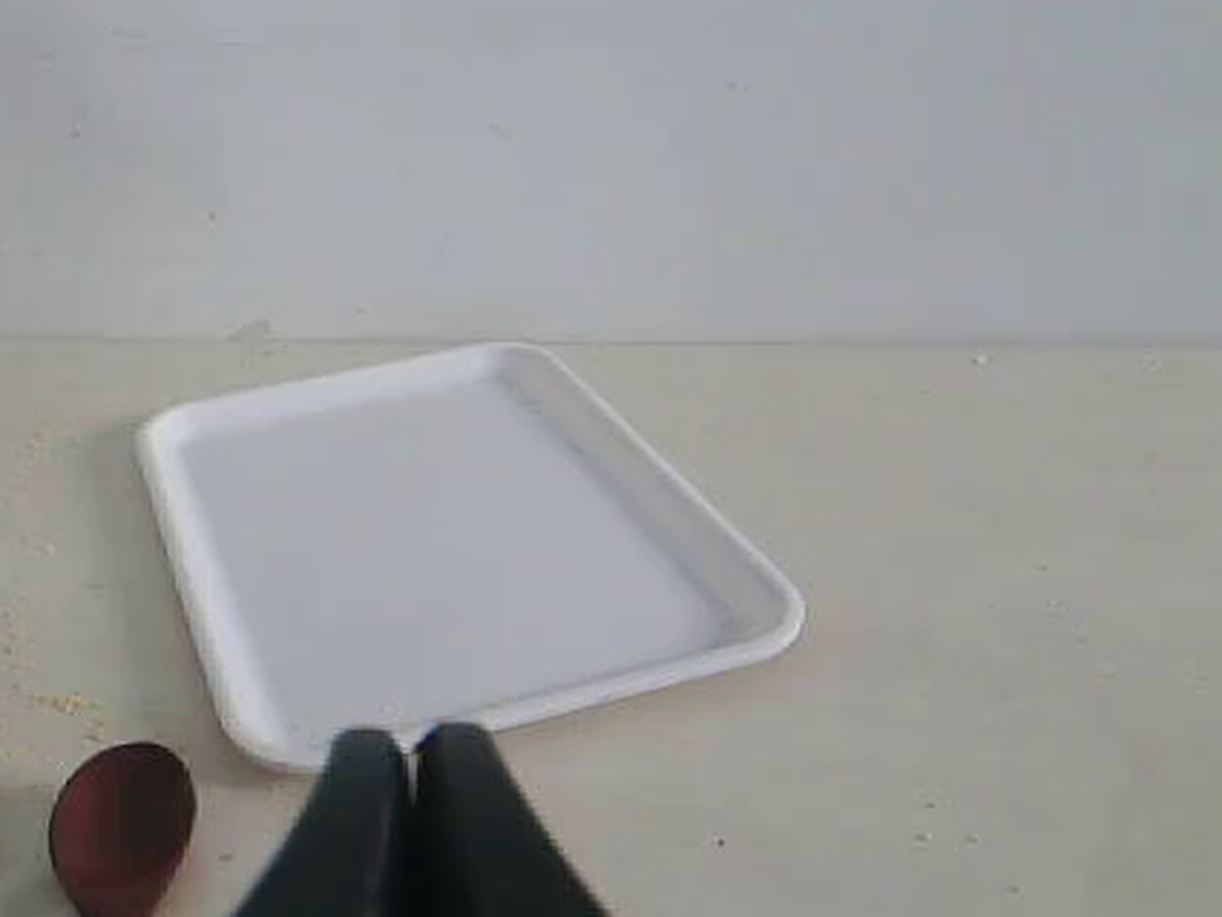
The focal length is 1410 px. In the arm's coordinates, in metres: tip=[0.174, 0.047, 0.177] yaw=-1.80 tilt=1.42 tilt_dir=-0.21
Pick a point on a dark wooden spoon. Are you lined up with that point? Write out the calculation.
Dark wooden spoon: pixel (122, 823)
Spot straight below the gripper: below the picture
Error right in the picture ≈ -0.101 m
Error up in the picture ≈ 0.212 m
Picture right, in the arm's axes = (cos(yaw), sin(yaw)) = (cos(-1.80), sin(-1.80)) = (-0.227, -0.974)
Picture up, in the arm's axes = (-sin(yaw), cos(yaw)) = (0.974, -0.227)
Move = error right × picture right + error up × picture up = -0.101 × (-0.227, -0.974) + 0.212 × (0.974, -0.227) = (0.229, 0.050) m
New position = tip + move = (0.174, 0.047) + (0.229, 0.050) = (0.403, 0.097) m
Distance to move = √(0.229² + 0.050²) = 0.234 m
Lined up (within 0.02 m)? 0.234 ≥ 0.02, so no
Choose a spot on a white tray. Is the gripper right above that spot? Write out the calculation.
White tray: pixel (421, 538)
Spot straight below the gripper: below the picture
Error right in the picture ≈ -0.015 m
Error up in the picture ≈ 0.367 m
Picture right, in the arm's axes = (cos(yaw), sin(yaw)) = (cos(-1.80), sin(-1.80)) = (-0.227, -0.974)
Picture up, in the arm's axes = (-sin(yaw), cos(yaw)) = (0.974, -0.227)
Move = error right × picture right + error up × picture up = -0.015 × (-0.227, -0.974) + 0.367 × (0.974, -0.227) = (0.361, -0.069) m
New position = tip + move = (0.174, 0.047) + (0.361, -0.069) = (0.535, -0.022) m
Distance to move = √(0.361² + (-0.069)²) = 0.368 m
Lined up (within 0.02 m)? 0.368 ≥ 0.02, so no
